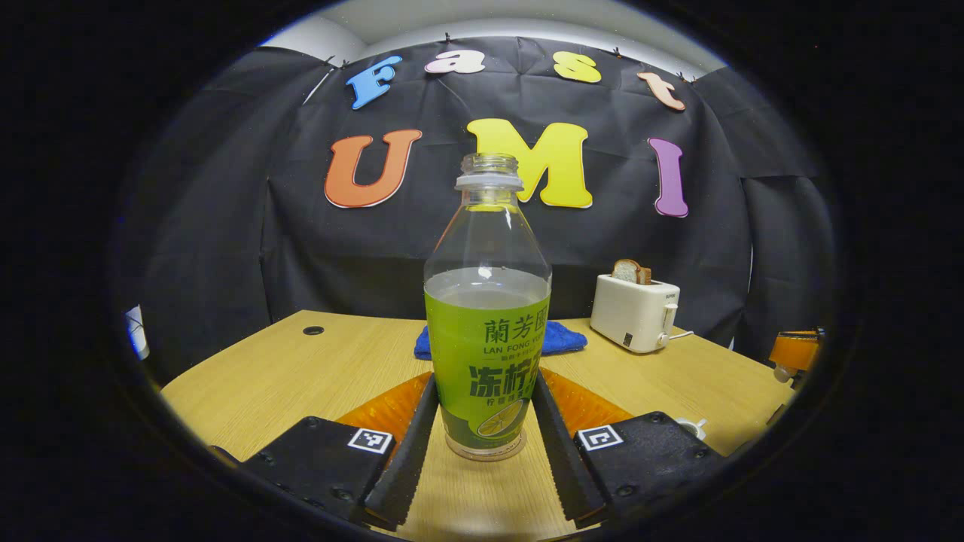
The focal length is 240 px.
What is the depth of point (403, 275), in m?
0.58
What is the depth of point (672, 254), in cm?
56.6
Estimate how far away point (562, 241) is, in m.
0.55
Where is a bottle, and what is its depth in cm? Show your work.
Pixel: (486, 268)
Opposite edges: (426, 307), (547, 307)
Size in pixels = 547 - 426 = 121 px
Actual size ≈ 5.2 cm
Depth = focal length * actual size / size in pixels = 240 * 5.2 / 121 = 10.3 cm
